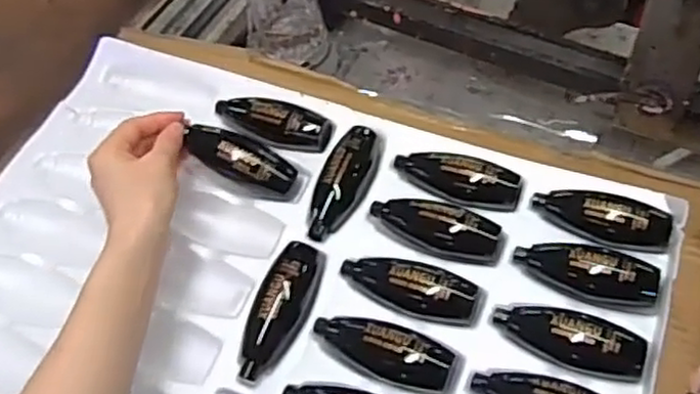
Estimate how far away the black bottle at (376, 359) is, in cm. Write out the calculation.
Endpoints: (314, 325), (453, 375)
True size ~ 10.0 cm
Size in the image = sqrt((453 - 314)**2 + (375 - 325)**2) = 148 px
Focal length ~ 690 px
Distance = focal length * true size / size in the image = 690 * 10.0 / 148 = 46.6 cm
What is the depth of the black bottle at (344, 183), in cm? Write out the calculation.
Endpoints: (369, 127), (315, 241)
True size ~ 9.9 cm
Size in the image = sqrt((369 - 315)**2 + (241 - 127)**2) = 126 px
Distance = focal length * true size / size in the image = 690 * 9.9 / 126 = 54.2 cm
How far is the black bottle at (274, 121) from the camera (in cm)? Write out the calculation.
Endpoints: (218, 101), (329, 142)
True size ~ 9.8 cm
Size in the image = sqrt((329 - 218)**2 + (142 - 101)**2) = 118 px
Distance = focal length * true size / size in the image = 690 * 9.8 / 118 = 57.3 cm
